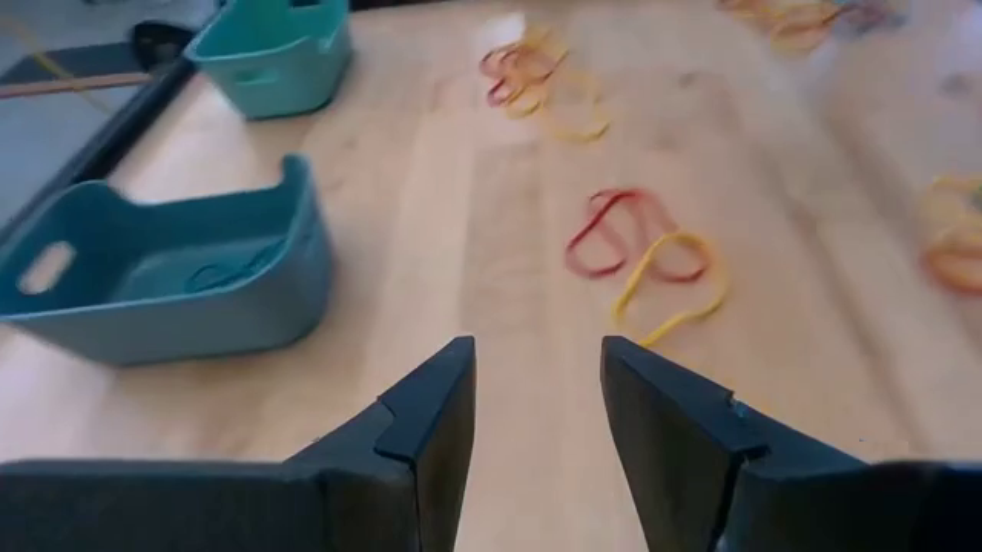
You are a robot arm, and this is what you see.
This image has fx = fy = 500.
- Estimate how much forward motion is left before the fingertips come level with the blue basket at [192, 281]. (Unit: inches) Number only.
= 7.3
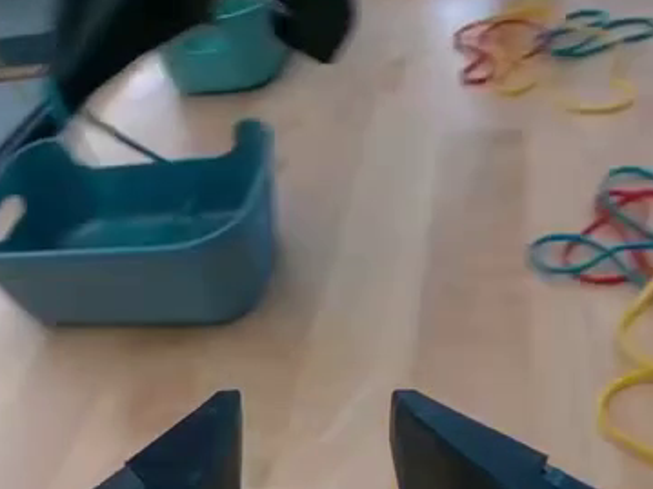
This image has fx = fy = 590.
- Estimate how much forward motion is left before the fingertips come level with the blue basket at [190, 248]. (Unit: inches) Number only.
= 5.6
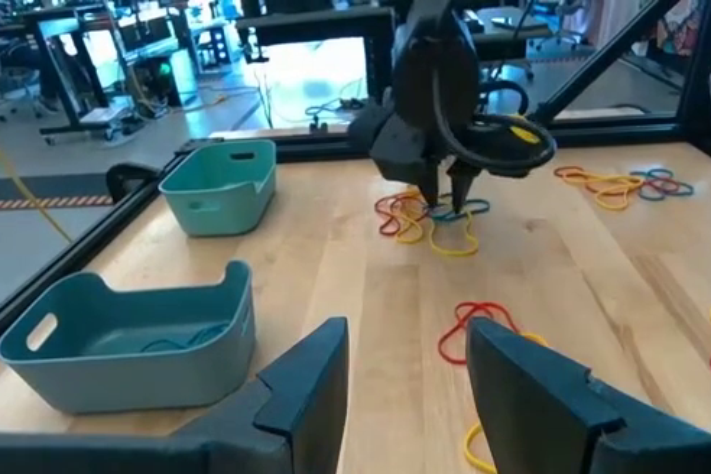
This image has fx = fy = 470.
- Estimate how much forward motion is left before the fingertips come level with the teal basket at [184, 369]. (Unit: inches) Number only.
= 5.8
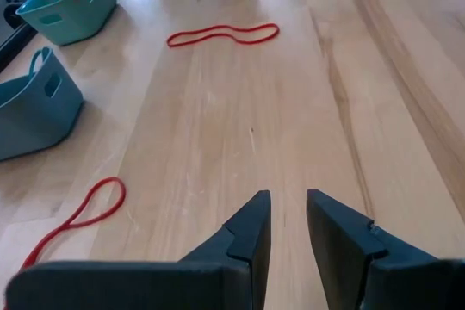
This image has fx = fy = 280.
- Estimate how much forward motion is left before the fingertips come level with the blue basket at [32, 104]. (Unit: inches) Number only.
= 5.9
